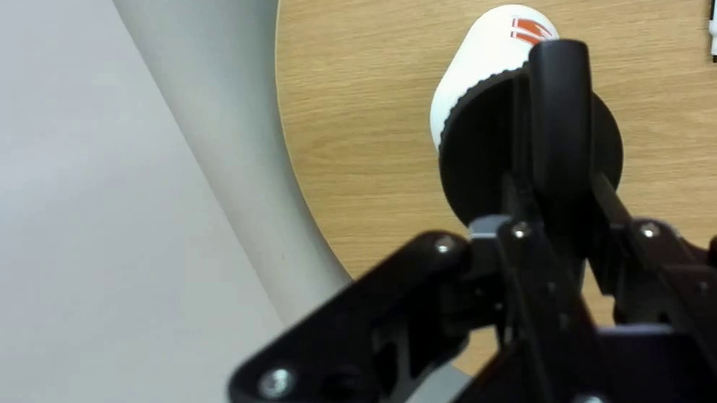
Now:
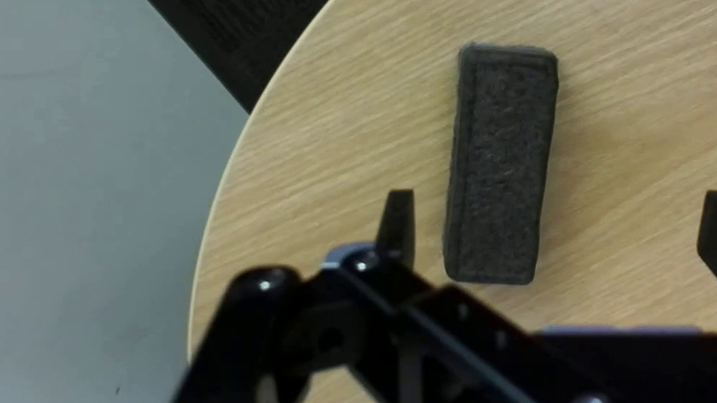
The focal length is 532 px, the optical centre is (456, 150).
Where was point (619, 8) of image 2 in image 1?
out of view
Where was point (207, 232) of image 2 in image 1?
out of view
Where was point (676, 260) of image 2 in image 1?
out of view
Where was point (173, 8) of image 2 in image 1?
out of view
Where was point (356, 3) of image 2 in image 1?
out of view
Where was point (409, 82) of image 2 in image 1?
out of view
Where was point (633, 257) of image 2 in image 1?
out of view
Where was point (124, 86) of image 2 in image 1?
out of view
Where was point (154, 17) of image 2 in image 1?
out of view
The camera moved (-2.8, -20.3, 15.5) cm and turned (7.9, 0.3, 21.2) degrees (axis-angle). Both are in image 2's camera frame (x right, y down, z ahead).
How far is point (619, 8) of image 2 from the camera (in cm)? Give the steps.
Match in image 1: out of view, so can't triangulate
Depth by eye ≈ 27.6 cm
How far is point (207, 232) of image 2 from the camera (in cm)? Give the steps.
Match in image 1: out of view, so can't triangulate
Depth by eye ≈ 30.2 cm
